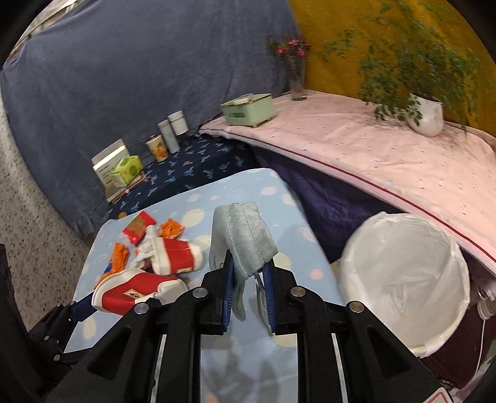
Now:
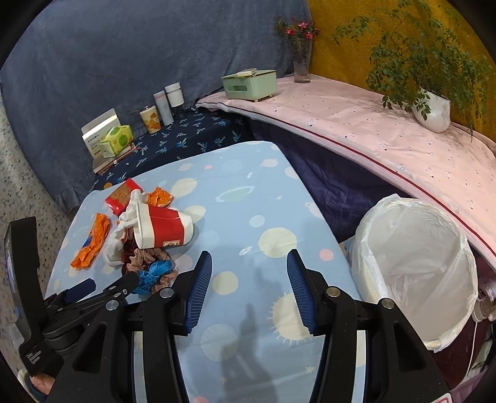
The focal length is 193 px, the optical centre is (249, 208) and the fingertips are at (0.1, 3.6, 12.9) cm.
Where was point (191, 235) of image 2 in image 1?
[201, 262]
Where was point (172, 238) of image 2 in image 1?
[185, 266]
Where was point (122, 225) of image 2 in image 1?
[142, 256]
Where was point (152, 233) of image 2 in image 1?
[168, 263]
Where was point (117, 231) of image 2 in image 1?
[137, 261]
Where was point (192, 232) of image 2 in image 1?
[201, 260]
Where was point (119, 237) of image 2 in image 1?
[139, 266]
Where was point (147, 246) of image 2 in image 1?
[164, 274]
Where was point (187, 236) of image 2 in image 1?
[197, 263]
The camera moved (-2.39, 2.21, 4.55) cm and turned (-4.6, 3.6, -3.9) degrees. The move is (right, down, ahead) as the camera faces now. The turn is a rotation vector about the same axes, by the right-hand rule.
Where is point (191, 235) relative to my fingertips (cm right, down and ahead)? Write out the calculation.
Match in image 1: (201, 262)
Lens distortion: small
With the camera's turn undone = (201, 262) rotated by (4.6, -3.6, 3.9) degrees = (186, 243)
Parallax in y = 243 - 235 = 8 px, too small to triangulate
Estimated depth ≈ 27.9 cm
Right of the camera ≈ -8.7 cm
Down from the camera ≈ 4.1 cm
From the fingertips = (right, down, depth) - fingertips = (-8.7, 4.1, 27.9) - (0.1, 3.6, 12.9) = (-8.8, 0.5, 15.0) cm
Between the fingers? no
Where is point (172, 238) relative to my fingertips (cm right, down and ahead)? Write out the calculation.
Match in image 1: (185, 266)
Lens distortion: small
With the camera's turn undone = (185, 266) rotated by (4.6, -3.6, 3.9) degrees = (169, 246)
Parallax in y = 246 - 238 = 8 px, too small to triangulate
Estimated depth ≈ 25.2 cm
Right of the camera ≈ -10.7 cm
Down from the camera ≈ 4.2 cm
From the fingertips = (right, down, depth) - fingertips = (-10.7, 4.2, 25.2) - (0.1, 3.6, 12.9) = (-10.8, 0.6, 12.3) cm
Between the fingers? no
